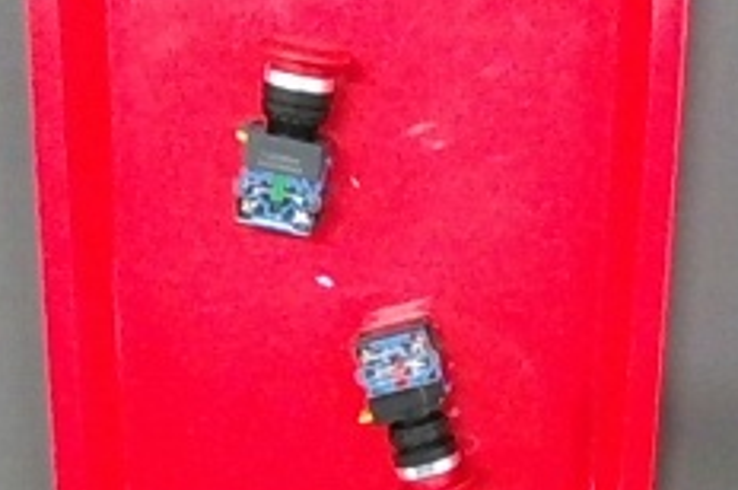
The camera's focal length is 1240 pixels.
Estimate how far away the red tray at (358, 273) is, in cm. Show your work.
Actual size ≈ 26.5 cm
Edge pixels: (45, 266), (665, 280)
Apparent size = √((665 − 45)² + (280 − 266)²) = 620 px
Depth = focal length × actual size ÷ apparent size = 1240 × 26.5 ÷ 620 = 53.0 cm
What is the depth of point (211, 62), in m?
0.524
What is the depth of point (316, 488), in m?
0.572
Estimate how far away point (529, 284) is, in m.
0.543
